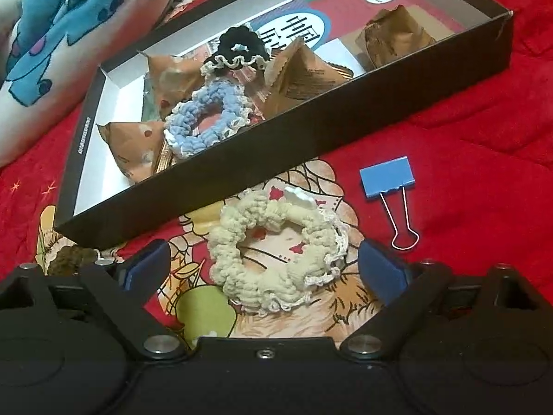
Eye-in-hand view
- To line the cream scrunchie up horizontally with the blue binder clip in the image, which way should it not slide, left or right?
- Left.
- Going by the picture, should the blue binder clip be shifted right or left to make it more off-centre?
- Right.
